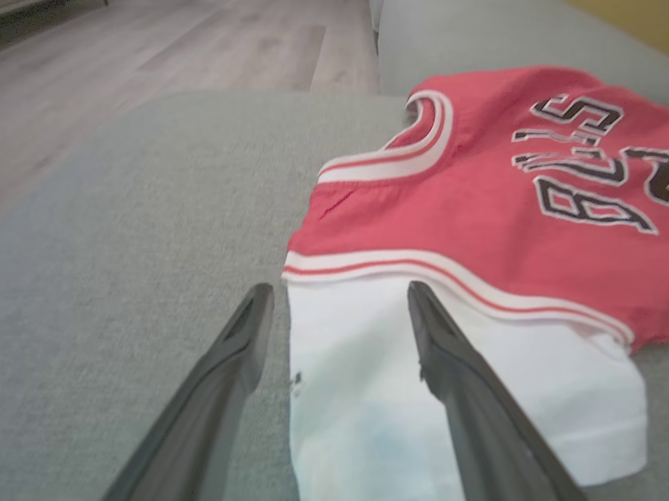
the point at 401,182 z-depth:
211 mm
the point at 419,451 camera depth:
115 mm
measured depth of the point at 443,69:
570 mm
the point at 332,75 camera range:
1461 mm
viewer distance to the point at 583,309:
140 mm
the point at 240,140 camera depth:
278 mm
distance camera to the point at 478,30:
654 mm
